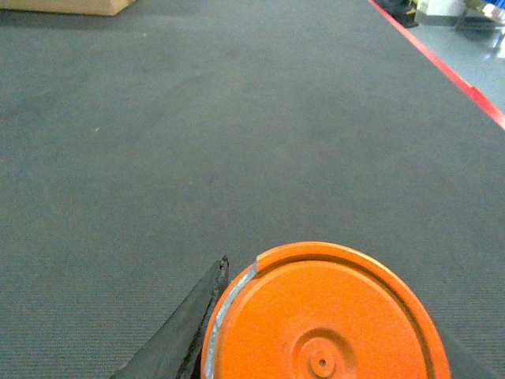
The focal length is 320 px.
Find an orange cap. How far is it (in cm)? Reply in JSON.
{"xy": [323, 317], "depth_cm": 6.4}
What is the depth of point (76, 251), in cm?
29.4
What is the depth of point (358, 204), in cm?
35.9
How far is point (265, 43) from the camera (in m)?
0.748
